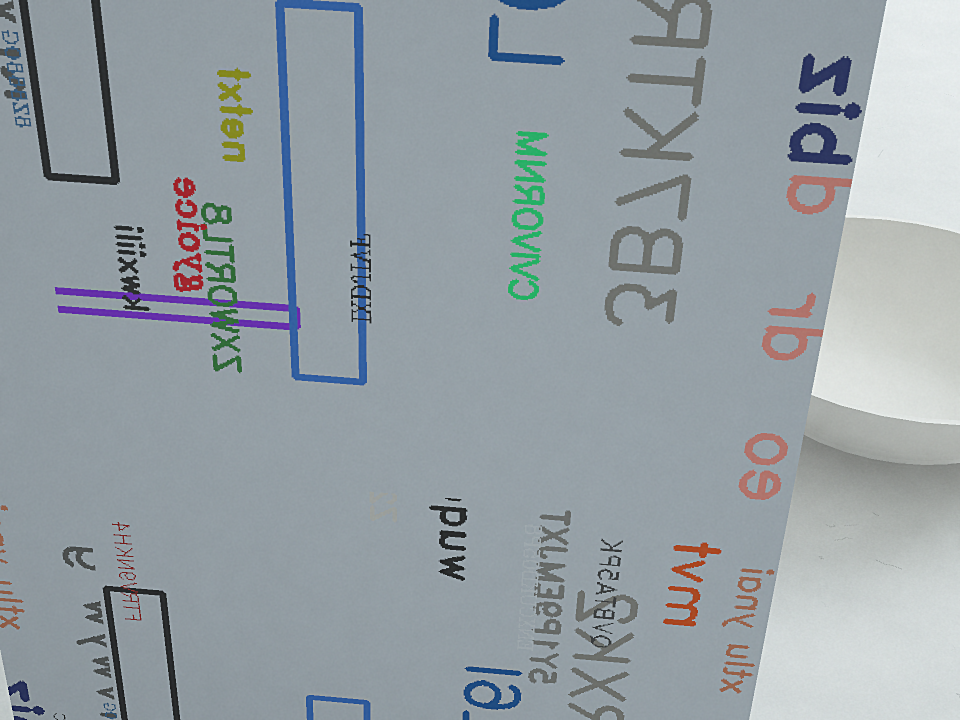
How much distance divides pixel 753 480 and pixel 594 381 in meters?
0.04

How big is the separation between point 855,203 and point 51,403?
22.39 inches

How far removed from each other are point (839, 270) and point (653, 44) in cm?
42.5

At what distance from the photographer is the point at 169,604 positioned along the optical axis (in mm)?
345

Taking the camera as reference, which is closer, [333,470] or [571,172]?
[571,172]

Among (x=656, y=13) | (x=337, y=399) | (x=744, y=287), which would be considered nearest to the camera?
(x=656, y=13)

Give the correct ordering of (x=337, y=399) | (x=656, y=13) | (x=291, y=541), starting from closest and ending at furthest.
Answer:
1. (x=656, y=13)
2. (x=337, y=399)
3. (x=291, y=541)

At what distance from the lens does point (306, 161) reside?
279 mm

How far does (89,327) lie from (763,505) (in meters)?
0.15

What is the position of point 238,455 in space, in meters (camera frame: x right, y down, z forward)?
(-0.054, 0.022, 0.319)

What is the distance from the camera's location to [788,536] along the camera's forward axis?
1.761 feet

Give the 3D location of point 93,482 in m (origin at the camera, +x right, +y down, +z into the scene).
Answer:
(-0.089, 0.028, 0.327)

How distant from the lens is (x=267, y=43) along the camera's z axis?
0.874 ft

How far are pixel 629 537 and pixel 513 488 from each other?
1.15 inches

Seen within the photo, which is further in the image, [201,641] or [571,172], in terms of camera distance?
[201,641]

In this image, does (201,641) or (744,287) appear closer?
(744,287)

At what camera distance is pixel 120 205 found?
288 millimetres

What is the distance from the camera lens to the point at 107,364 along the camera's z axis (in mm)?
309

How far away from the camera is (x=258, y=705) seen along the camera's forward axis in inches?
14.21

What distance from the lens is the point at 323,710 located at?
36.0cm

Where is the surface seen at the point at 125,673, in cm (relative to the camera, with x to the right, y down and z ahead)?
(-9.0, 8.0, 35.9)

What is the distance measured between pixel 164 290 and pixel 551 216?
0.274 feet

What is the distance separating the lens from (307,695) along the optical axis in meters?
0.36
